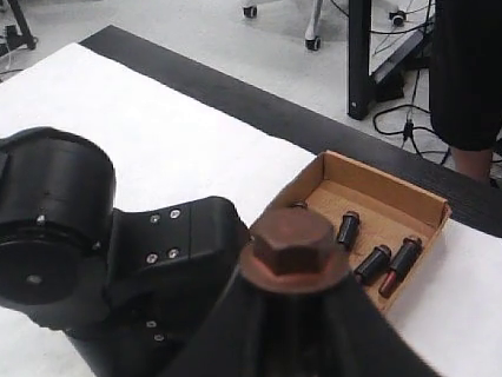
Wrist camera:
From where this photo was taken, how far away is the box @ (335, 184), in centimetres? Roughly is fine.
68 cm
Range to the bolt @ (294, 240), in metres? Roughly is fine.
0.10 m
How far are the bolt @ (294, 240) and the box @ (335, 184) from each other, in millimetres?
587 mm
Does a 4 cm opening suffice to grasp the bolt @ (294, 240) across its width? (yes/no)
yes
